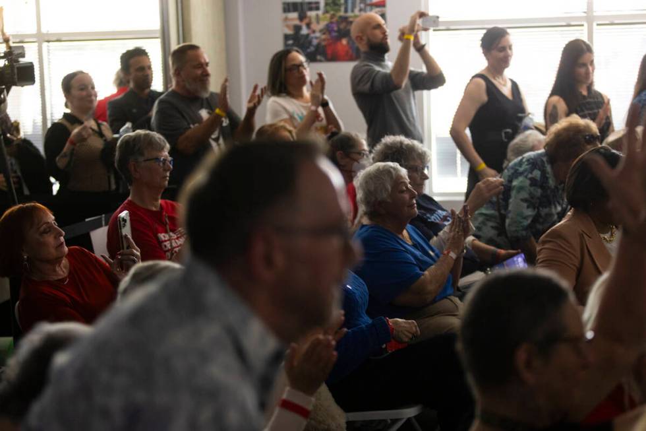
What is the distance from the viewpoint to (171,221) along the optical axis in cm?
638

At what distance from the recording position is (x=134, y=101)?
915cm

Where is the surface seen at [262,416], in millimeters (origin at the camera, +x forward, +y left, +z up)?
(1820, 65, -213)

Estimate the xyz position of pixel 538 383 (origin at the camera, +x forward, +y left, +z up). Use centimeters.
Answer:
(248, -31, -24)

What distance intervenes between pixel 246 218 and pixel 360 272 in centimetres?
404

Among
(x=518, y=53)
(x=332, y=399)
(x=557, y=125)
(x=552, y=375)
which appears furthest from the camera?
(x=518, y=53)

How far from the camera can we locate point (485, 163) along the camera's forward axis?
29.6ft

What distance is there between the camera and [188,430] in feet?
5.04

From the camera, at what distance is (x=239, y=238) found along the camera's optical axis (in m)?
1.68

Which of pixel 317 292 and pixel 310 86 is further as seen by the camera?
pixel 310 86

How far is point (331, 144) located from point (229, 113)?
86cm

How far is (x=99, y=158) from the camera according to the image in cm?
826

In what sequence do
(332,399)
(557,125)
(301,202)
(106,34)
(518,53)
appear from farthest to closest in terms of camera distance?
(518,53), (106,34), (557,125), (332,399), (301,202)

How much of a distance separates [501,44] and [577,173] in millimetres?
4213

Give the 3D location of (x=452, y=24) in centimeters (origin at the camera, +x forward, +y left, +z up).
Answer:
(1307, -99, 146)

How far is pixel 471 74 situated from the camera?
522 inches

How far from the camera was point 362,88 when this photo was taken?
9.37 metres

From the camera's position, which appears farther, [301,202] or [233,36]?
[233,36]

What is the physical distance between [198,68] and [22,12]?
953mm

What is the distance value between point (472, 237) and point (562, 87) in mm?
2089

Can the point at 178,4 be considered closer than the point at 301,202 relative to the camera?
No

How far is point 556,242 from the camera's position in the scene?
498cm

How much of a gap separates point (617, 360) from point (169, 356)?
1.33 m
